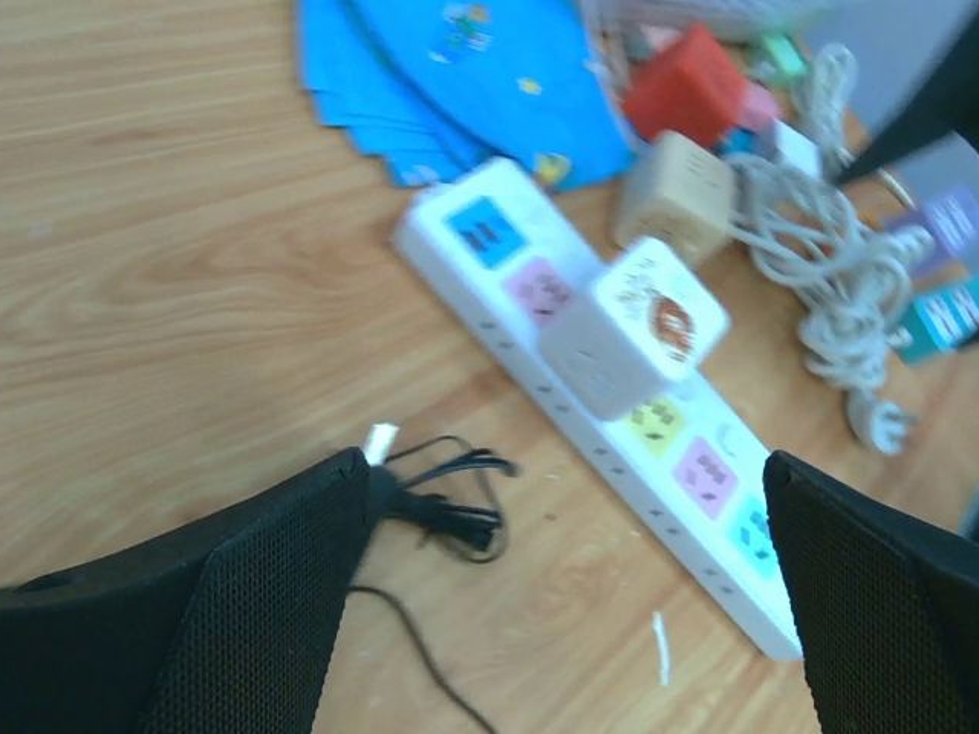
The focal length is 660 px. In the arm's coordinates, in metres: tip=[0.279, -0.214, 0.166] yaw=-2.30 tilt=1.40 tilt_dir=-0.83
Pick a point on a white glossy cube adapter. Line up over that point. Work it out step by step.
White glossy cube adapter: at (627, 340)
Where the gripper would land: (383, 576)
Error right in the picture ~ 0.067 m
Error up in the picture ~ 0.088 m
Picture right, in the arm's axes = (cos(yaw), sin(yaw)) = (cos(-2.30), sin(-2.30)) = (-0.666, -0.746)
Picture up, in the arm's axes = (-sin(yaw), cos(yaw)) = (0.746, -0.666)
Move = error right * picture right + error up * picture up = 0.067 * (-0.666, -0.746) + 0.088 * (0.746, -0.666) = (0.021, -0.109) m
New position = tip + move = (0.279, -0.214) + (0.021, -0.109) = (0.300, -0.323) m
Length of the move = sqrt(0.021**2 + (-0.109)**2) = 0.111 m
Lined up already (within 0.02 m)? 0.111 >= 0.02, so no
